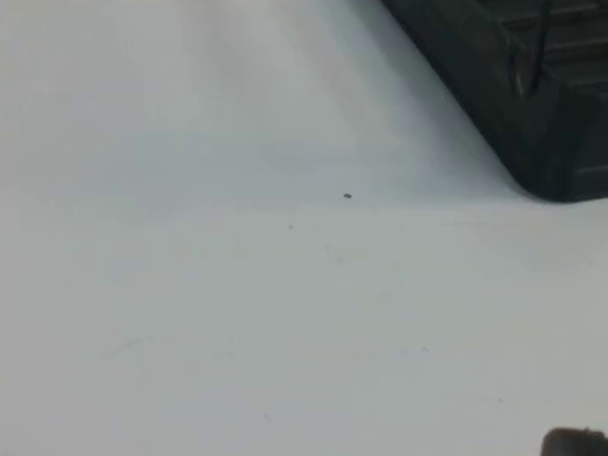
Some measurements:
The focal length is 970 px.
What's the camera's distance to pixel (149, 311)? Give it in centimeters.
I'd estimate 33cm.
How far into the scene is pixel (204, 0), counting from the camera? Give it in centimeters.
Roughly 52cm from the viewpoint.
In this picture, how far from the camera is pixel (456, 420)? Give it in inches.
Around 12in.
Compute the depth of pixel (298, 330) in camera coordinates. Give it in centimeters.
About 32cm.
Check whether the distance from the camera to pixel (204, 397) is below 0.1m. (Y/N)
N
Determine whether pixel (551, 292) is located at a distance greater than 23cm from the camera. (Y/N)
Y
